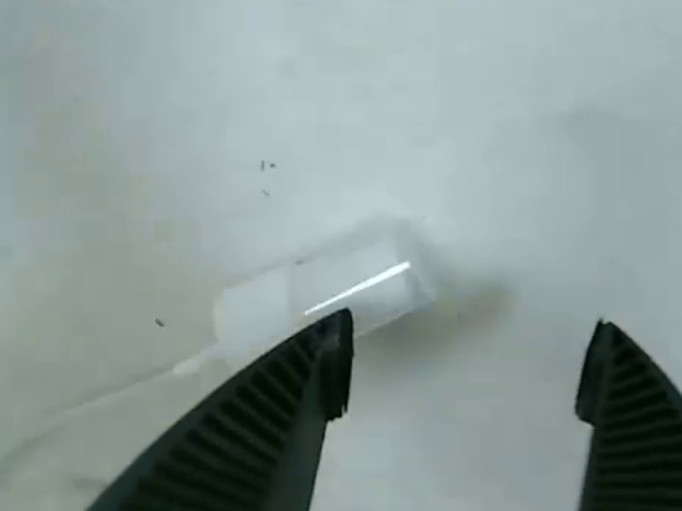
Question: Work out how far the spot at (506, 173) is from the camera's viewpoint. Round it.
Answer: 0.15 metres

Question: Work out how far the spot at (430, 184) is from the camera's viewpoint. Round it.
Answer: 0.15 metres

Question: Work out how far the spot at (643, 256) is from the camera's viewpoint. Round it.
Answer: 0.16 metres

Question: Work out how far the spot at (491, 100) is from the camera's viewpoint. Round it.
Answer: 0.14 metres

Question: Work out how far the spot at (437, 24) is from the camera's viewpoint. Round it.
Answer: 0.13 metres

